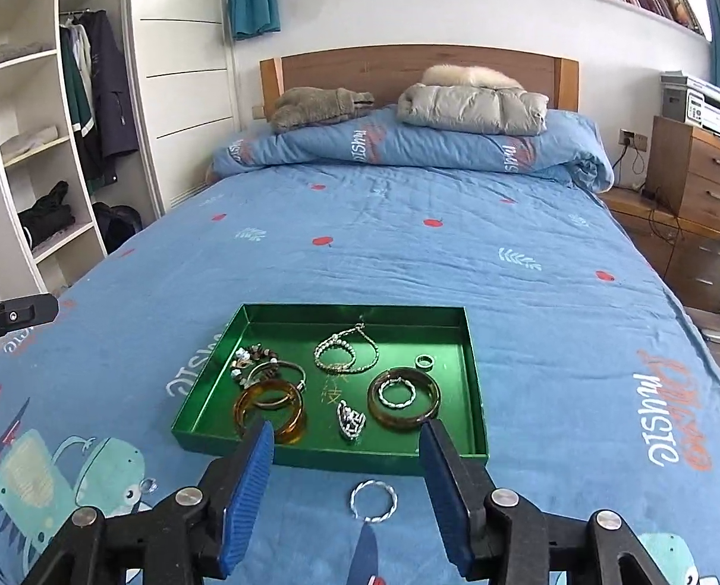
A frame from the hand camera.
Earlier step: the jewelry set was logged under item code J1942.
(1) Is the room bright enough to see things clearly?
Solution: Yes, the room is brightly and fairly evenly lit.
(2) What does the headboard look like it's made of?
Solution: Brown wood
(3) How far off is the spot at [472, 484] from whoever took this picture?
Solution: 3.1 in.
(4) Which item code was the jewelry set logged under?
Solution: The jewelry set was logged under item code J1942.
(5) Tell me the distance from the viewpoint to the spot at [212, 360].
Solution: 15.6 in.
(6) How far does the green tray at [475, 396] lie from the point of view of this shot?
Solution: 13.4 in.
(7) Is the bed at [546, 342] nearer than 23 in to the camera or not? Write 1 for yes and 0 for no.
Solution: 1
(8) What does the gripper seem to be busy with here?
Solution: It seems to be moving pieces of jewelry into or out of a tray.
